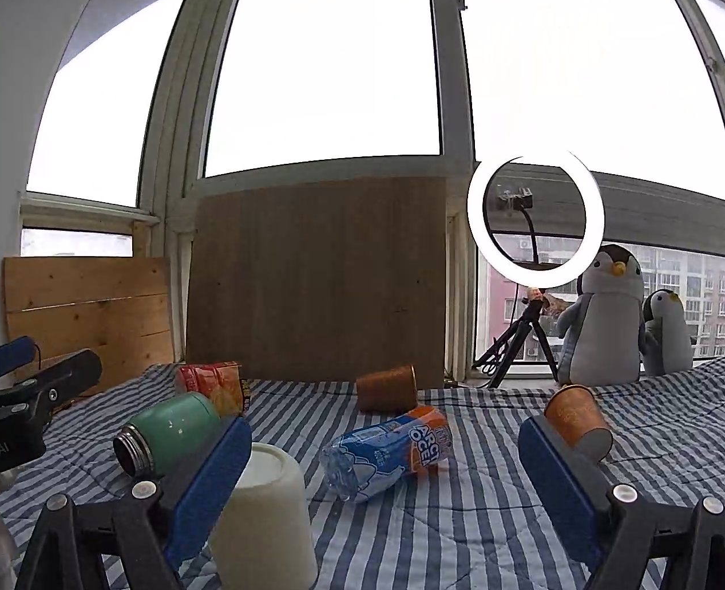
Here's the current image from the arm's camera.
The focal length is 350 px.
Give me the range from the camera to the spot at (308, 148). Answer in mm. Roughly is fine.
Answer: It's roughly 758 mm from the lens.
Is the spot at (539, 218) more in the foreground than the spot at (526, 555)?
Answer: No
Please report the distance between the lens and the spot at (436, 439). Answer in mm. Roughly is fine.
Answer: Approximately 327 mm.
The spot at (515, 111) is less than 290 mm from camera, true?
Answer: No
